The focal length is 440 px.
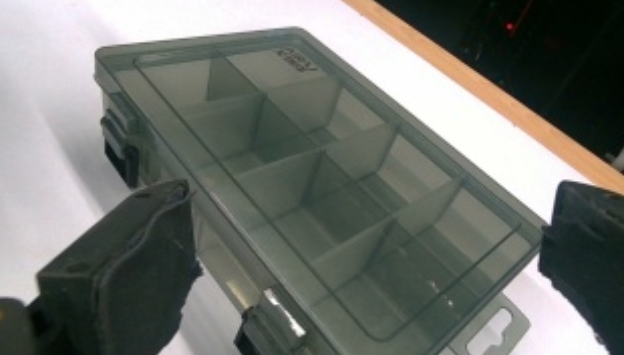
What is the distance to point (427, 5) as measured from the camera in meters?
1.430

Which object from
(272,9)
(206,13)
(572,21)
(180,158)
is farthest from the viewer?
(572,21)

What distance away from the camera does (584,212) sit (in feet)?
0.276

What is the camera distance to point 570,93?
54.90 inches

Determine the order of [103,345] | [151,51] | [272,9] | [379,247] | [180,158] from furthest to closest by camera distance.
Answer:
[272,9] → [151,51] → [379,247] → [180,158] → [103,345]

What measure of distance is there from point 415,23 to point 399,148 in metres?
1.362

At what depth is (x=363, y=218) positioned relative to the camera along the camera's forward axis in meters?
0.201

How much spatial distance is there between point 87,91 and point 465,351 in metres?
0.242

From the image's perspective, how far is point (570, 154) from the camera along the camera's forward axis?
1.337 ft

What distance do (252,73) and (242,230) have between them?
5.18 inches

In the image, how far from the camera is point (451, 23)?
1.435 metres

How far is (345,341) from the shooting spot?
0.135m

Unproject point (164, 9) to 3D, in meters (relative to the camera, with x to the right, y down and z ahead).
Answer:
(-0.120, -0.136, 0.358)

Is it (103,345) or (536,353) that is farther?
(536,353)

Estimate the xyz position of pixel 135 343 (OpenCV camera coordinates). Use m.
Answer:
(-0.026, 0.025, 0.067)

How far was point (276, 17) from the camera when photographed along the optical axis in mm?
407

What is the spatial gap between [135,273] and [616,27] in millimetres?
1552

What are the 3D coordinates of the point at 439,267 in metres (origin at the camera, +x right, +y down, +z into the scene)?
(0.051, 0.036, 0.173)

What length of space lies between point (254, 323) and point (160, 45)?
0.152 meters

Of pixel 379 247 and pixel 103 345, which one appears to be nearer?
pixel 103 345

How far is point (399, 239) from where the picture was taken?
18.9 cm

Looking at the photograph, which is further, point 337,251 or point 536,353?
point 536,353

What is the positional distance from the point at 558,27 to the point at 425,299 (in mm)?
1753
